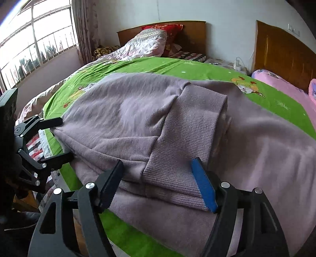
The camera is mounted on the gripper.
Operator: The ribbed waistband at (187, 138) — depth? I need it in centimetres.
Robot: roughly 12.6 centimeters
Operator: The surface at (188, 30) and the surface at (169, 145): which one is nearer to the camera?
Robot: the surface at (169, 145)
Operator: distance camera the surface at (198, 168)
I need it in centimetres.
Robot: roughly 9.9 centimeters
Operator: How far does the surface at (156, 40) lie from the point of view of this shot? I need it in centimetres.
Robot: roughly 100.5 centimeters
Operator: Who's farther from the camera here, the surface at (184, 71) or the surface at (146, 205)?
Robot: the surface at (184, 71)
